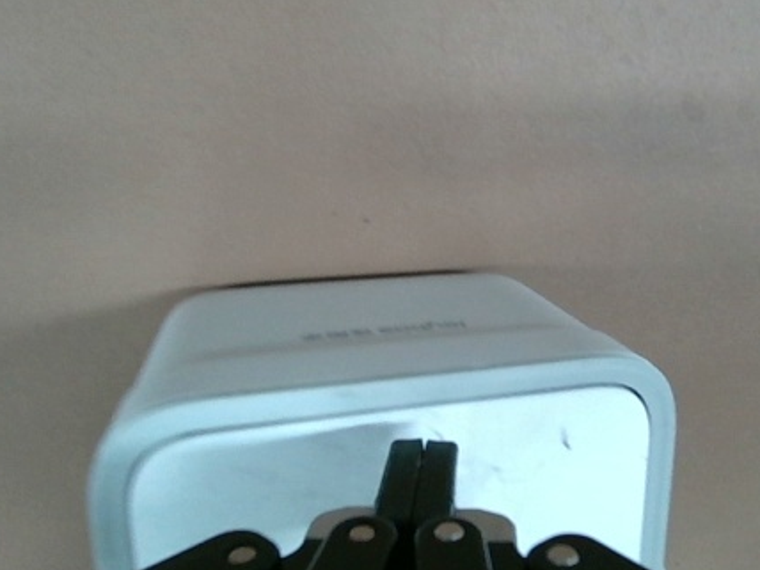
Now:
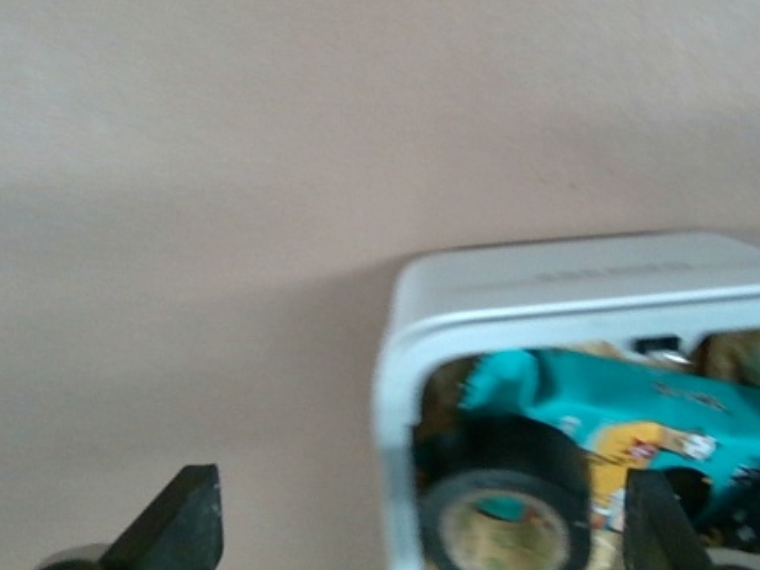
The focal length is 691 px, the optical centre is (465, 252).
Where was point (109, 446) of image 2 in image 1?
out of view
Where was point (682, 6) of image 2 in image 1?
[481, 43]
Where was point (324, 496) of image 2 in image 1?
[79, 558]
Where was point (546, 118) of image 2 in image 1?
[336, 150]
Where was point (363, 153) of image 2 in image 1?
[126, 179]
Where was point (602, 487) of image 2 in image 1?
hidden
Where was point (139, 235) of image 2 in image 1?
out of view
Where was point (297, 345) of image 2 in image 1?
[45, 392]
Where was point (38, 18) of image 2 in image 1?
out of view
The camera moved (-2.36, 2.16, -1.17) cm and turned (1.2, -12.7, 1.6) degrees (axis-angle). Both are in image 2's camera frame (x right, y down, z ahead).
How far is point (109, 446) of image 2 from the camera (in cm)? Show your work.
Match in image 1: out of view, so can't triangulate
Estimated depth: about 29.5 cm
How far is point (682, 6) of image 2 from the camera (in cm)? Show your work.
Match in image 1: (481, 43)
Lens distortion: small
Without the rotation = (481, 43) rotated by (-1.2, 12.7, -1.6) degrees = (631, 50)
Disparity in x = 631 - 682 = -51 px
Pixels from centre = 631 - 465 = 166 px
Depth = (focal length * move right - pixels from centre * move ahead) / disparity = (691 * (-2.36) - 166 * (-1.17)) / (-51) = (-1630.76 - (-194.22)) / (-51) = -1436.54 / (-51) = 28.2 cm
